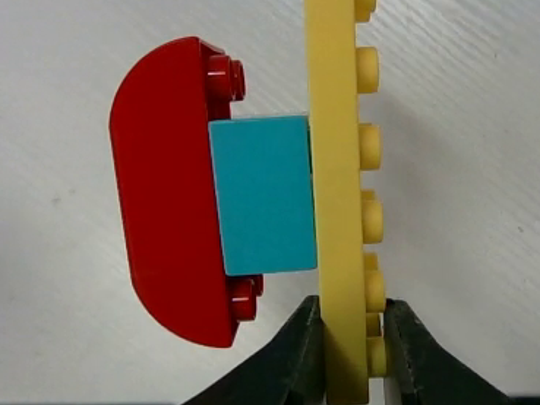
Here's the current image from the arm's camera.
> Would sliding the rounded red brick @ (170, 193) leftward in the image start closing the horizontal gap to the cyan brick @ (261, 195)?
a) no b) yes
a) no
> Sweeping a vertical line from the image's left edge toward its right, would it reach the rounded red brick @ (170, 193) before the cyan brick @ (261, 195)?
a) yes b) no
a) yes
